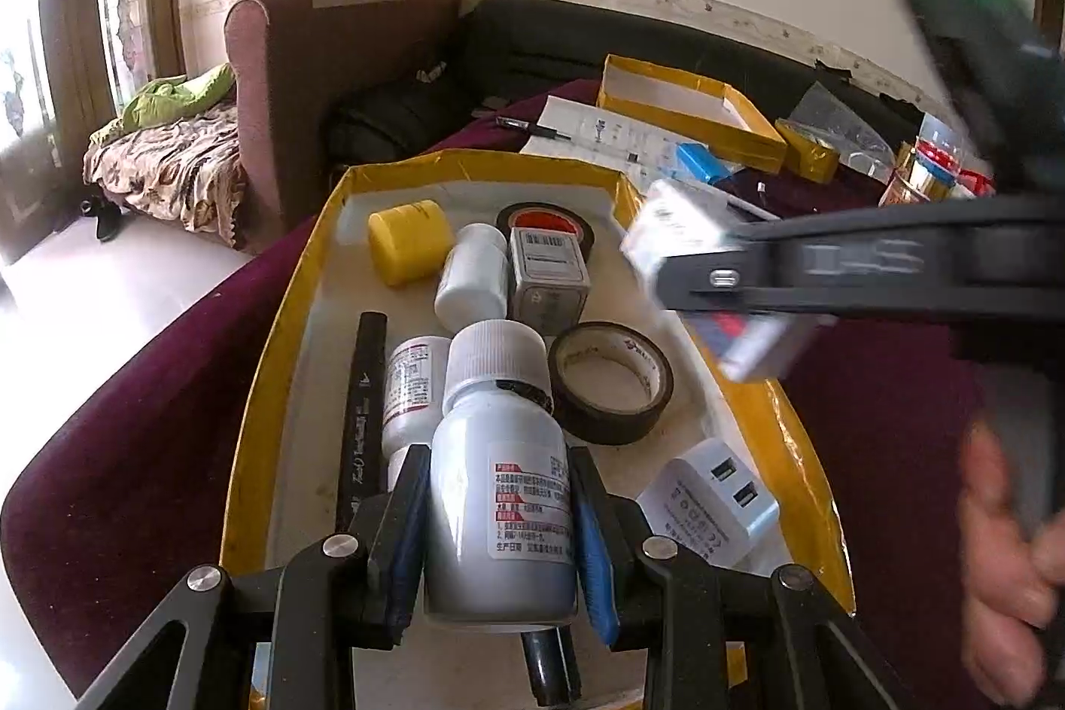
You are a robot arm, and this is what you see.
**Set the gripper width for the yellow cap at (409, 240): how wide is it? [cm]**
4.5 cm

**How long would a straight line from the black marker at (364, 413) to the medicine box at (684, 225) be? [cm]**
13.3 cm

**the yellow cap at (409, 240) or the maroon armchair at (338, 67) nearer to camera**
the yellow cap

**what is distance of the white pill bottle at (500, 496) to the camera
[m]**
0.090 m

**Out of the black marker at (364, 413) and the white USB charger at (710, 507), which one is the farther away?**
the black marker

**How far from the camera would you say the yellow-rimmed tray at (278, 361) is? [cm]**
16.0 cm

